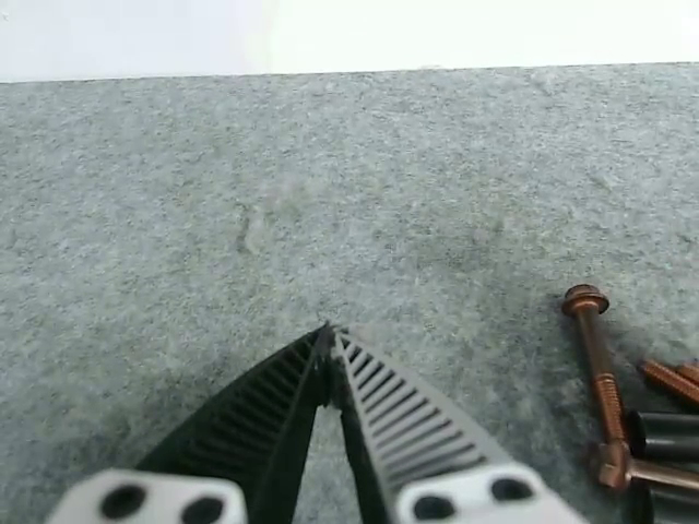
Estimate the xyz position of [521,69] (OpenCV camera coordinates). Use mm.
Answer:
(140, -158, 404)

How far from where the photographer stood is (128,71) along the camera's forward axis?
1.426ft

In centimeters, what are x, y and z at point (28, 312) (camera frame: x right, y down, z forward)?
(-16.4, 2.6, 25.2)

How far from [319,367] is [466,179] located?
0.219 metres

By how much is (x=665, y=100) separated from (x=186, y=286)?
1.175 ft

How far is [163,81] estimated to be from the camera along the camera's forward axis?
0.423 metres

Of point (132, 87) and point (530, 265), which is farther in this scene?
point (132, 87)

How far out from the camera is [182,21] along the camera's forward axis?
0.400m

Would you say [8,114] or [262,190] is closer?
[262,190]

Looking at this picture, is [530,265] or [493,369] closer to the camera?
[493,369]

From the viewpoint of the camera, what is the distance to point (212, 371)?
22.2 centimetres

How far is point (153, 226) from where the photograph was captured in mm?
293

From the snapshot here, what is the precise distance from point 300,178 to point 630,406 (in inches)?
8.61

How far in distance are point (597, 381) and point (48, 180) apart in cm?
34.6

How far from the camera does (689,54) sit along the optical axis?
0.398m

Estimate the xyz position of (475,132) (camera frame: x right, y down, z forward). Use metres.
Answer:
(0.088, -0.091, 0.344)

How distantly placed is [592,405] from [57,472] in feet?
0.707

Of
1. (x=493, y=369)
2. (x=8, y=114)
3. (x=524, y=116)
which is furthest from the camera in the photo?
(x=8, y=114)

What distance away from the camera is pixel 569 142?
330 millimetres

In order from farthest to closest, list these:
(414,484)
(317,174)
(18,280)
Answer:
(317,174) → (18,280) → (414,484)

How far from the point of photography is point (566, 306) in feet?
0.746

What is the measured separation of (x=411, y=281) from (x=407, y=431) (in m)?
0.165

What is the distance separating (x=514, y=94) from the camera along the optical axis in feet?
1.235
